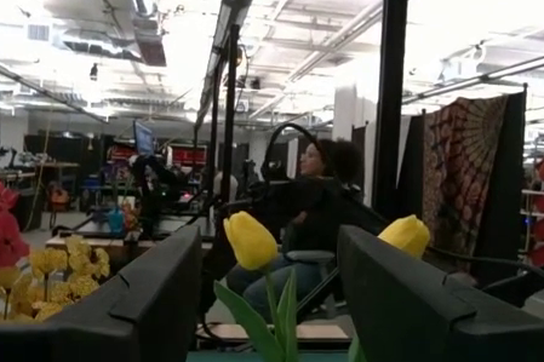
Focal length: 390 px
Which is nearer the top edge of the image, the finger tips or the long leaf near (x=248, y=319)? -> the finger tips
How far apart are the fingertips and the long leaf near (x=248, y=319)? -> roughly 7.6 inches
